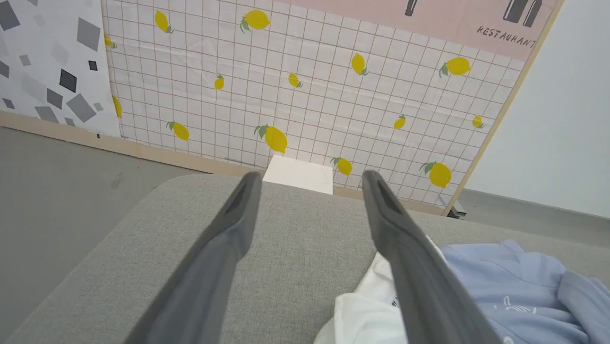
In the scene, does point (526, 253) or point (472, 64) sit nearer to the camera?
point (526, 253)

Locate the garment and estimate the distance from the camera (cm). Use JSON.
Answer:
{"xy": [518, 293], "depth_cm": 29.3}

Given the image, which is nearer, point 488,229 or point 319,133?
point 488,229

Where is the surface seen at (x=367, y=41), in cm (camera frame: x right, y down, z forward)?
(16.3, -34.4, 68.0)

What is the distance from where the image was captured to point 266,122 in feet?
2.690

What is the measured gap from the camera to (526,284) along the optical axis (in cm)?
31.1

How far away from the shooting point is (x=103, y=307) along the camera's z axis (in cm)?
21.1

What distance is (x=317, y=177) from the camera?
81.8cm

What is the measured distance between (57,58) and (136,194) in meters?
0.495

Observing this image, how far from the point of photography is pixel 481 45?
661 mm

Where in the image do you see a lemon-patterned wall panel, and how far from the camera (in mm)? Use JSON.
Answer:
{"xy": [301, 85], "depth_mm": 752}

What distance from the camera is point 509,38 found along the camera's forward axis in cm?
64.6

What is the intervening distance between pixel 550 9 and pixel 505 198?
737mm

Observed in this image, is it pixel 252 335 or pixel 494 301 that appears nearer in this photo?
pixel 252 335

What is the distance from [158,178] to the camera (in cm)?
86.3

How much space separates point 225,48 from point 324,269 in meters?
0.671

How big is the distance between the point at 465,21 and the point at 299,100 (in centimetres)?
47.2

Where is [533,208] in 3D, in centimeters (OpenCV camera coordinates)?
(97.4, 15.7, 111.1)

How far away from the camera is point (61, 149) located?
2.922 ft
